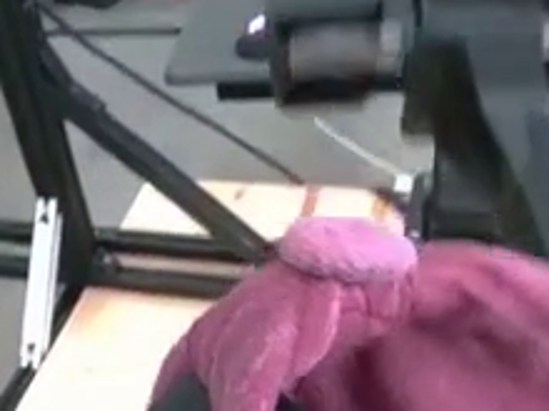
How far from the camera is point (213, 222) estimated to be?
0.710 metres

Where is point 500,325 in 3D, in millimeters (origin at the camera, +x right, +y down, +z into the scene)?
(32, 18, 122)

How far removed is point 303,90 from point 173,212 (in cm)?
62.6

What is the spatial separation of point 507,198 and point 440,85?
0.119ft

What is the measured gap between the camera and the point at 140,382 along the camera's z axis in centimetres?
69.1

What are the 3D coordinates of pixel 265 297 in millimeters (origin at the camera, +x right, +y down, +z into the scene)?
(-1, 12, 101)

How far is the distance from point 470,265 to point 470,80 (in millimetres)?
113

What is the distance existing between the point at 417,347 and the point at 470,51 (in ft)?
0.401

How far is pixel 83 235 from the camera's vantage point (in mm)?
767

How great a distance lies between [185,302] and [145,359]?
3.13 inches

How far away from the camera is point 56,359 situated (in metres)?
0.720

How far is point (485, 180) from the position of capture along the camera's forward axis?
0.238 metres

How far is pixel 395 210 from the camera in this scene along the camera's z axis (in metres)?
0.850

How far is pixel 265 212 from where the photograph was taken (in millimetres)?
868

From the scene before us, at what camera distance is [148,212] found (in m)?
0.880

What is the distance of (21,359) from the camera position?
717 millimetres

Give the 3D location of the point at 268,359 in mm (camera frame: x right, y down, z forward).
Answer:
(-1, 17, 90)
